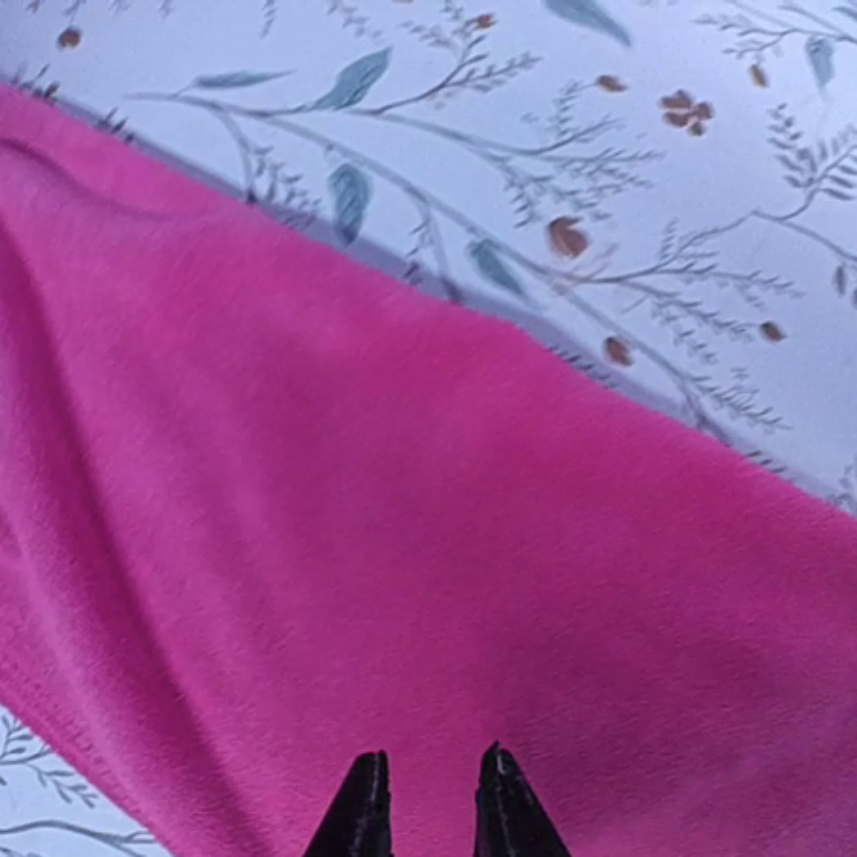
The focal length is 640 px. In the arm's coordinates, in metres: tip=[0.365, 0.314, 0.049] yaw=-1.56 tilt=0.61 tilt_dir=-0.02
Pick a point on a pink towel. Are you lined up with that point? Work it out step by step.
Pink towel: at (253, 513)
Going straight down, the gripper lands at: (429, 723)
Error right in the image ~ -0.036 m
Error up in the image ~ 0.045 m
Image right, in the arm's axes = (cos(yaw), sin(yaw)) = (cos(-1.56), sin(-1.56)) = (0.011, -1.000)
Image up, in the arm's axes = (-sin(yaw), cos(yaw)) = (1.000, 0.011)
Move = error right * image right + error up * image up = -0.036 * (0.011, -1.000) + 0.045 * (1.000, 0.011) = (0.045, 0.036) m
Target = tip + move = (0.365, 0.314) + (0.045, 0.036) = (0.410, 0.350) m
Length of the move = sqrt(0.045**2 + 0.036**2) = 0.058 m
Lined up (within 0.02 m)? 0.058 >= 0.02, so no
